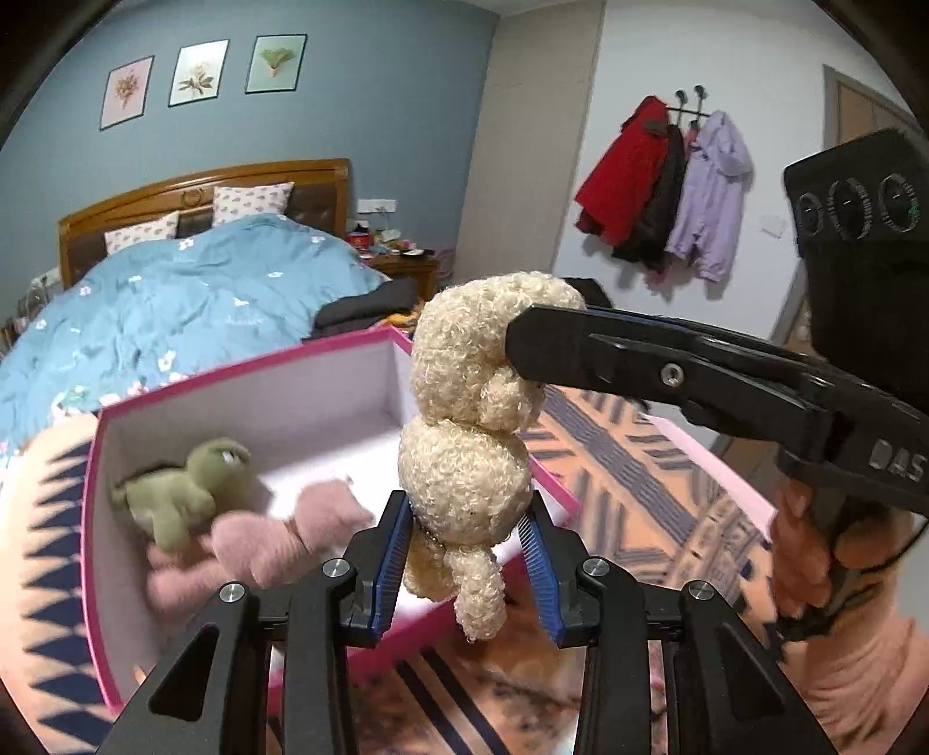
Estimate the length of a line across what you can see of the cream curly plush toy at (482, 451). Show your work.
Actual size: about 4.0 cm
Endpoints: (401, 430), (528, 463)
Apparent size = sqrt((528 - 401)^2 + (463 - 430)^2) = 131 px
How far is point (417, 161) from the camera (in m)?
1.760
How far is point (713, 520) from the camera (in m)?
0.330
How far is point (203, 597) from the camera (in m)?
0.165
